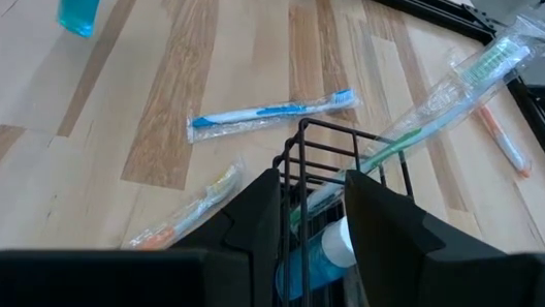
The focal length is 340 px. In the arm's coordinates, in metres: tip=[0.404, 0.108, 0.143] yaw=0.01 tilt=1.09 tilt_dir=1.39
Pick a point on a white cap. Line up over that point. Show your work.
White cap: pixel (337, 243)
Going straight down, the gripper lands at: (216, 294)
Gap right in the image ≈ 0.041 m
Gap up in the image ≈ 0.007 m
Image right, in the arm's axes = (cos(yaw), sin(yaw)) = (cos(0.01), sin(0.01)) = (1.000, 0.010)
Image up, in the arm's axes = (-sin(yaw), cos(yaw)) = (-0.010, 1.000)
Move = gap right * image right + gap up * image up = 0.041 * (1.000, 0.010) + 0.007 * (-0.010, 1.000) = (0.041, 0.007) m
Goal = tip + move = (0.404, 0.108) + (0.041, 0.007) = (0.445, 0.115) m
Length of the move = sqrt(0.041^2 + 0.007^2) = 0.042 m
Lined up already (within 0.02 m)? 0.042 >= 0.02, so no
